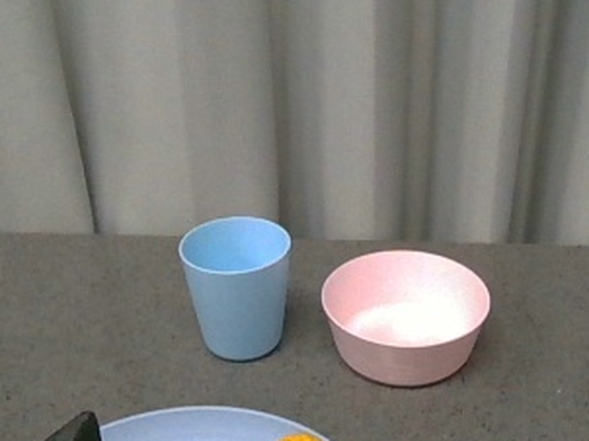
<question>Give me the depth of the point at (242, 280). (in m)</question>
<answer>0.509 m.</answer>
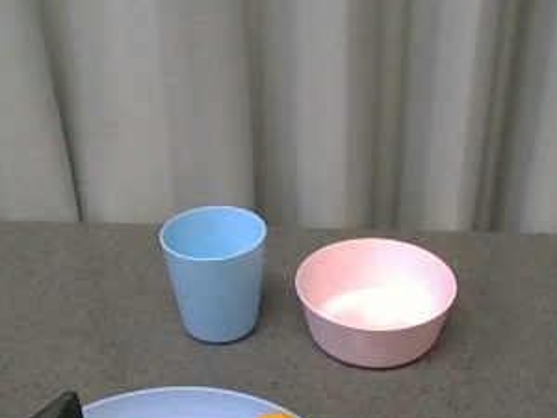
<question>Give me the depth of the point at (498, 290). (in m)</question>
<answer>0.605 m.</answer>
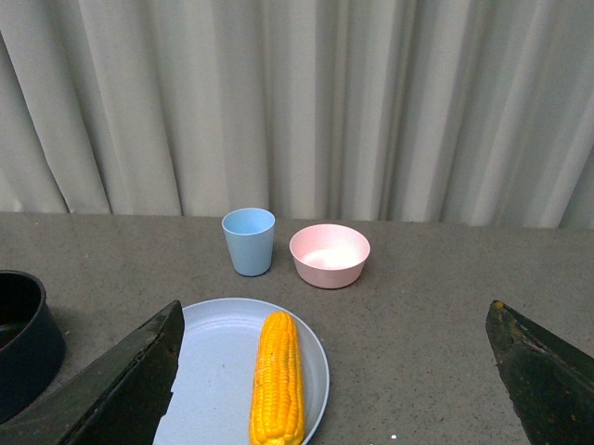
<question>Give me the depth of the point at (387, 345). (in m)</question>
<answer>0.438 m.</answer>
